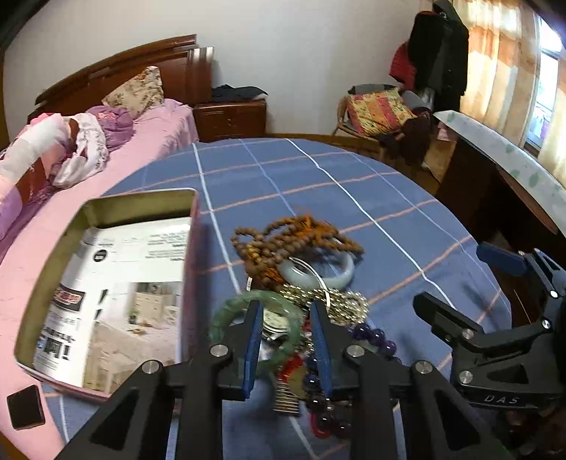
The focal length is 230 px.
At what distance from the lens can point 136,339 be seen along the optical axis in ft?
0.456

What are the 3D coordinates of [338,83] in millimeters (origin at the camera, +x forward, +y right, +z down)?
(1825, 515, -1408)

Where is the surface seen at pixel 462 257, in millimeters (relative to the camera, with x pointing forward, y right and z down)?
(229, 231, 31)

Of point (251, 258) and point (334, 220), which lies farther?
point (334, 220)

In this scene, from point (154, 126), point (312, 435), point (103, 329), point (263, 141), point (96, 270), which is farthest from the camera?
point (154, 126)

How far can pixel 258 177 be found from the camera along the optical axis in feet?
1.090

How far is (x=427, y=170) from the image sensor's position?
1993mm

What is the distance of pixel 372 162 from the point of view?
0.403 meters

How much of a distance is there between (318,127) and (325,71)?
0.600 metres

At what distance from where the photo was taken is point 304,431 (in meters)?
0.107

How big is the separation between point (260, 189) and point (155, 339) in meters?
0.228

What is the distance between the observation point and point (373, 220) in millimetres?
282

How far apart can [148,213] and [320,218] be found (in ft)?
0.670

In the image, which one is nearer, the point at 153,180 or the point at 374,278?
the point at 374,278

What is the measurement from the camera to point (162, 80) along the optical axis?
1303 mm

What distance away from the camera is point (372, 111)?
1.282 m

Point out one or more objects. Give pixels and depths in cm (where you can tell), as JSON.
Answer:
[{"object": "blue checked blanket", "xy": [357, 200], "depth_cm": 31.0}, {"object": "open tin", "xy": [96, 289], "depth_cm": 16.3}, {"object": "pale bangle", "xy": [320, 274]}, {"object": "green bangle", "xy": [293, 324]}]

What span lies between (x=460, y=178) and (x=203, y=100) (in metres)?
1.799
